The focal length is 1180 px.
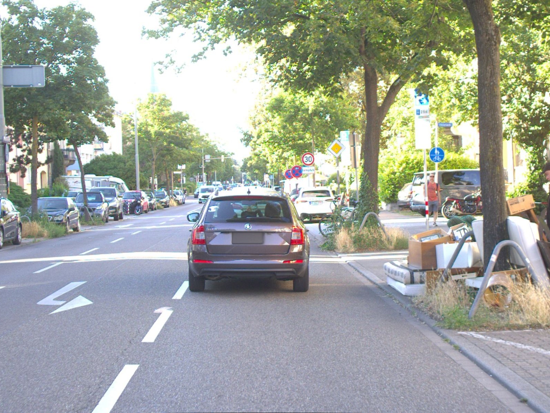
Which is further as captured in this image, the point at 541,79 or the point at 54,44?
the point at 54,44

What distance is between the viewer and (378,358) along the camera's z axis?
10652 millimetres

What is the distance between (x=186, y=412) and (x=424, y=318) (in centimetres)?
626

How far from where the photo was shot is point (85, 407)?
8146 mm

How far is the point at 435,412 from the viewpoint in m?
8.19

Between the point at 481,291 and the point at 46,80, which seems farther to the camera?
the point at 46,80

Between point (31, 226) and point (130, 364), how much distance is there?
102ft

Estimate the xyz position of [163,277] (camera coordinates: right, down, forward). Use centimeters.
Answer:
(-187, 118, 1976)

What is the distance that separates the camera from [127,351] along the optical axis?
35.8 ft

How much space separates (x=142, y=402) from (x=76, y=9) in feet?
113

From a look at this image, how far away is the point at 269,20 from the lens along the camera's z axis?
26406 mm

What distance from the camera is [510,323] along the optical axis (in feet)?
40.2

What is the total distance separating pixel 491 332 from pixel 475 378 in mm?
2579

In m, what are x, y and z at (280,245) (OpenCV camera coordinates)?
(0.08, 0.52, 15.75)

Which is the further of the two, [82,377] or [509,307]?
[509,307]

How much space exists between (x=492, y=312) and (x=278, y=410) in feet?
16.8

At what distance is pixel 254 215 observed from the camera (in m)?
15.8

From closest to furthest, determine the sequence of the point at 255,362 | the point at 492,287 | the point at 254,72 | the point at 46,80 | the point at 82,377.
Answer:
the point at 82,377 → the point at 255,362 → the point at 492,287 → the point at 46,80 → the point at 254,72

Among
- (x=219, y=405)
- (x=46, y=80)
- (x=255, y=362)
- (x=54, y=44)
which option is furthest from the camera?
(x=54, y=44)

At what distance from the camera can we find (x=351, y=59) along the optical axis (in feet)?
93.4

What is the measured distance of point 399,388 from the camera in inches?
360

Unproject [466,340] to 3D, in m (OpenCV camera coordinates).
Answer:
(1.90, 1.32, 11.70)

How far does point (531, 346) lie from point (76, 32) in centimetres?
3360
